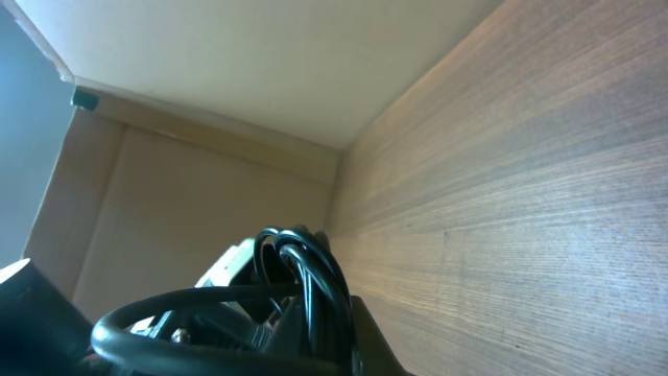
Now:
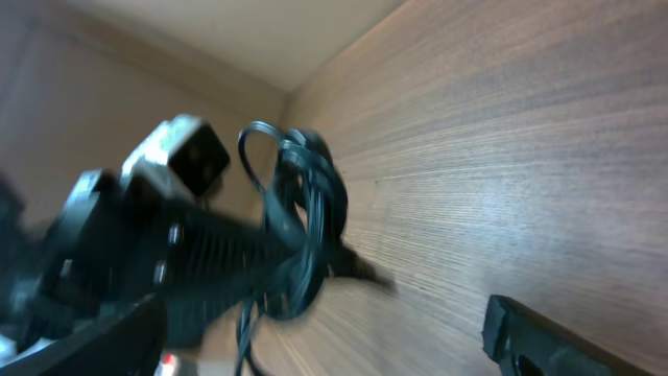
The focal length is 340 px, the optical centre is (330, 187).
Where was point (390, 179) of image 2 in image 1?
[460, 230]
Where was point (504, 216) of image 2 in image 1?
[597, 264]
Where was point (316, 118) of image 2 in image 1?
[372, 173]
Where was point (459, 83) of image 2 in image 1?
[517, 128]
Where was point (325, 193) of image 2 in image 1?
moved
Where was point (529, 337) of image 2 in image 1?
on the gripper
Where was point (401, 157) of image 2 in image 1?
[468, 207]
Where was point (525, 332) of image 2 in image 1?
on the gripper
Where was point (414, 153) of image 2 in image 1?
[482, 202]
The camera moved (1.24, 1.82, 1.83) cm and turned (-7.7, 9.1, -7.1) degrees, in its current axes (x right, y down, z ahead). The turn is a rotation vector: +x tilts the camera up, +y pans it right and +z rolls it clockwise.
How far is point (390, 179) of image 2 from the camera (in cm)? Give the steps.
Match in image 1: (460, 230)
Lens distortion: small
With the camera's turn undone = (460, 230) rotated by (7.7, -9.1, 7.1) degrees = (397, 195)
Shift in y = 195 - 179 = 16 px
Pixels from centre = 195 - 187 = 8 px
Depth = (focal length × move down - pixels from centre × move ahead) / shift = (340 × 1.82 - 8 × 1.83) / 16 = (618.8 - 14.64) / 16 = 604.16 / 16 = 37.8 cm
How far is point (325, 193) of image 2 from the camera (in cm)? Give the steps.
Match in image 1: it moved, so can't triangulate
Estimated depth ≈ 15.7 cm
